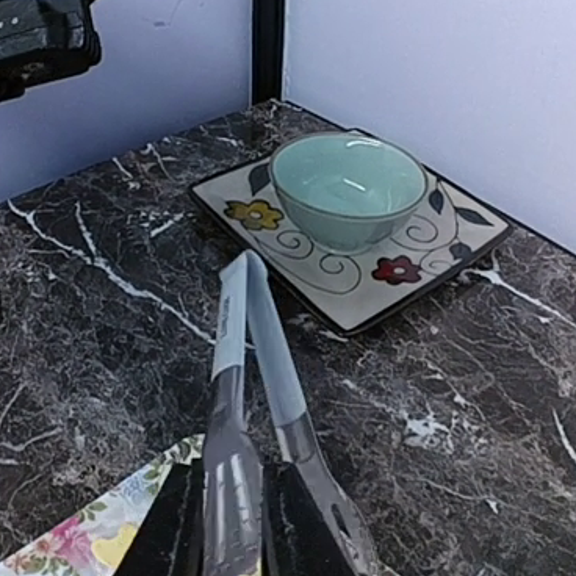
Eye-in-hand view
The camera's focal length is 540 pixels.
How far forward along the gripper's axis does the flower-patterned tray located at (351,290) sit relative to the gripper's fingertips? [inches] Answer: 10
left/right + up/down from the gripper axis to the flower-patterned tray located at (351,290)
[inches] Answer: 3 to the right and 5 down
